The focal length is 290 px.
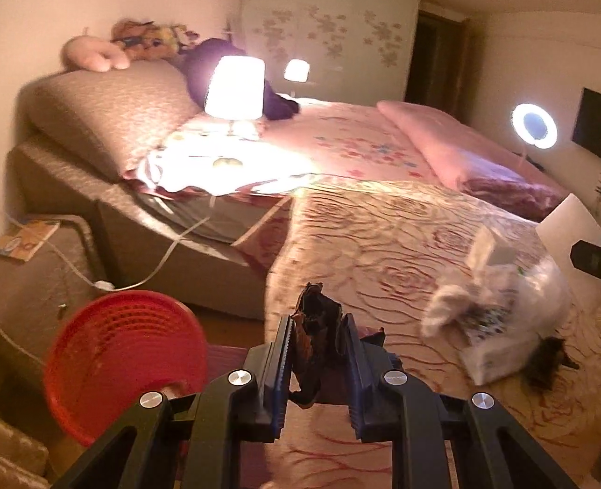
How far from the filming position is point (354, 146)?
1187mm

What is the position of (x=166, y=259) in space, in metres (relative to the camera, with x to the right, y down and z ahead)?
(-0.403, 0.043, 0.804)

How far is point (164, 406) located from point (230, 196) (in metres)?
0.771

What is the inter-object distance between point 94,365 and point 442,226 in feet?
1.764

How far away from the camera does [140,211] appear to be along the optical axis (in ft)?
2.522

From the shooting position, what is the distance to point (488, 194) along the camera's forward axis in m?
0.794

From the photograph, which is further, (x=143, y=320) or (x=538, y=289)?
(x=143, y=320)

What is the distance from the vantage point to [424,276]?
1.000ft

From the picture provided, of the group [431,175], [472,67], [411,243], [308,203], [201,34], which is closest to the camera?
[411,243]

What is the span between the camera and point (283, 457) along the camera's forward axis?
0.160 metres

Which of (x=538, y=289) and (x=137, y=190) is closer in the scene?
(x=538, y=289)

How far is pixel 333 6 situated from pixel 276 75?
120.0cm

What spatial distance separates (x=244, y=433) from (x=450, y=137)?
1380 millimetres

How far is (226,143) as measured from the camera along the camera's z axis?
1.048m

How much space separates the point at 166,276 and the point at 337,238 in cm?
69.9

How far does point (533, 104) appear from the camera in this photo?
192.7 cm

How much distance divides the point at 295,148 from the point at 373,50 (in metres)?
2.966

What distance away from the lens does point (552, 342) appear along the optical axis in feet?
0.599

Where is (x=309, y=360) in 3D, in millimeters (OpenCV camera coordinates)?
(3, 43, 101)

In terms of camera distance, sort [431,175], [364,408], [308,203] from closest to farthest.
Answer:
[364,408]
[308,203]
[431,175]

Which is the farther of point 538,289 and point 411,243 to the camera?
point 411,243

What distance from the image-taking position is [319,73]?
320.4 centimetres

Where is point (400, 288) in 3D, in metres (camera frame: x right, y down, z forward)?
(0.104, 0.045, 0.285)
